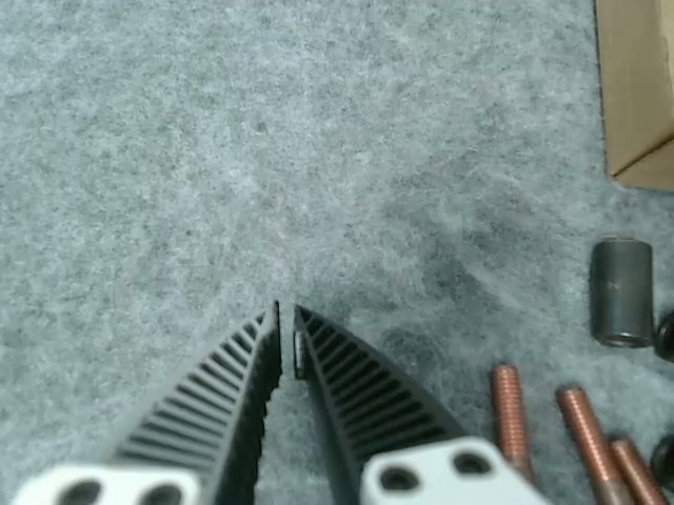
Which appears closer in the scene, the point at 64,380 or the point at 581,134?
the point at 64,380

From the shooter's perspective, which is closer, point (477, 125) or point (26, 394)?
point (26, 394)

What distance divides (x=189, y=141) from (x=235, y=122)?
0.018 m

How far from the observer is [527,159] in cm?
17.4

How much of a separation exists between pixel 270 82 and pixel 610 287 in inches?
5.46

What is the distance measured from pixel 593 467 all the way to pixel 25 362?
0.171 meters

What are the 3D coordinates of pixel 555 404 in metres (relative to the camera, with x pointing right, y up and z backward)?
(0.068, -0.045, -0.148)

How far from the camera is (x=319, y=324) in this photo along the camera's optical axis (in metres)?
0.127

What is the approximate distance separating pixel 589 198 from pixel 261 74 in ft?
0.421

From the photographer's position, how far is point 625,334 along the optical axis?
0.147 m

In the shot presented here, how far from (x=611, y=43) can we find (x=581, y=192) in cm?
6.1

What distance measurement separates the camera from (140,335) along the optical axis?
0.148m

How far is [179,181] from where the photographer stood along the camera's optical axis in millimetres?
164

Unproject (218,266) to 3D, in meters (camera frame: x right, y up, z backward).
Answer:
(-0.039, -0.003, -0.157)

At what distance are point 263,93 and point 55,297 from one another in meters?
0.100

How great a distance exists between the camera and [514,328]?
15.5 centimetres

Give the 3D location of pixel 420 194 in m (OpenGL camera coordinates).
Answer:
(0.030, 0.023, -0.169)

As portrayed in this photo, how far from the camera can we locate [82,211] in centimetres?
15.9

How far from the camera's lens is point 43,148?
0.166 meters

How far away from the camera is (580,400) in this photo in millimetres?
144
